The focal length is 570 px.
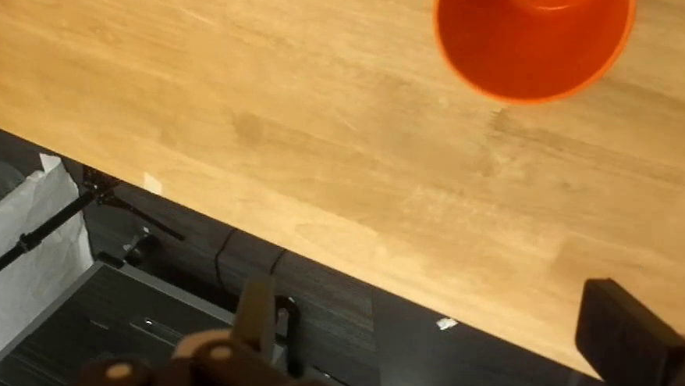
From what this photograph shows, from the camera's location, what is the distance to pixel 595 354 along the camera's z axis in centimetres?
15.1

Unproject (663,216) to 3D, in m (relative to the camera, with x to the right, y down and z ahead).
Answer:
(0.219, 0.017, 0.402)

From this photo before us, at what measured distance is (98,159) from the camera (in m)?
0.62

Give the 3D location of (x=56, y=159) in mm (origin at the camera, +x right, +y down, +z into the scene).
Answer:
(-939, -111, 1850)

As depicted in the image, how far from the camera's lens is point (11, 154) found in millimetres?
1919

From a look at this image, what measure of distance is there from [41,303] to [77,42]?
5.365ft

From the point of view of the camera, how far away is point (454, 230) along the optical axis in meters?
0.48

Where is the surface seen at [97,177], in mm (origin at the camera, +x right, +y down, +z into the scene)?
(-611, -38, 1410)

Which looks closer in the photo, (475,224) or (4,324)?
(475,224)

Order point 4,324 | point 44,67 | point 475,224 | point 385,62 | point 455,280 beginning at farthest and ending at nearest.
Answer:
point 4,324
point 44,67
point 455,280
point 475,224
point 385,62

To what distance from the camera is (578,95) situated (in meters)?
0.38

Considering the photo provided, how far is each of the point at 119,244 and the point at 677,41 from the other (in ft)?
6.52

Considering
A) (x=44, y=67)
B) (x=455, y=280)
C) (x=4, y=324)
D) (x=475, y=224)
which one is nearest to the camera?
(x=475, y=224)

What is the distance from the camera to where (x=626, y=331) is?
137 mm

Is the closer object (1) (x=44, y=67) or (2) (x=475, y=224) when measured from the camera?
(2) (x=475, y=224)

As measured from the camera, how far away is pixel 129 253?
1905 mm

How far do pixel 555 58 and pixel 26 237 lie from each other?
1308 millimetres

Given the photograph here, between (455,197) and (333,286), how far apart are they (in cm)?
129.7

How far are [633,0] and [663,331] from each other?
0.16 m

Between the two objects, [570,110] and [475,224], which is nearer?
[570,110]

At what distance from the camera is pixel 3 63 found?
596 millimetres

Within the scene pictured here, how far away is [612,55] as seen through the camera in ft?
0.78

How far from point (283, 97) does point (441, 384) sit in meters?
0.73
